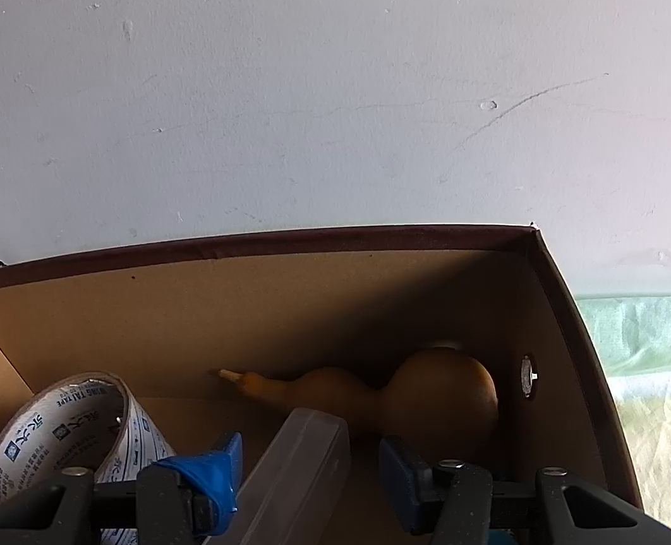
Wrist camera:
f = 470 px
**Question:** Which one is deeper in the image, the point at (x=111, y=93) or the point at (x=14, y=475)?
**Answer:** point at (x=111, y=93)

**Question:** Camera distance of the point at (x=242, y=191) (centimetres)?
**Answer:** 24.4

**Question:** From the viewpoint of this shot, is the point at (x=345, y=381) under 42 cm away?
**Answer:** yes

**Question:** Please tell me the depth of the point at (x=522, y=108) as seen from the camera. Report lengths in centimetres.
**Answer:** 20.2

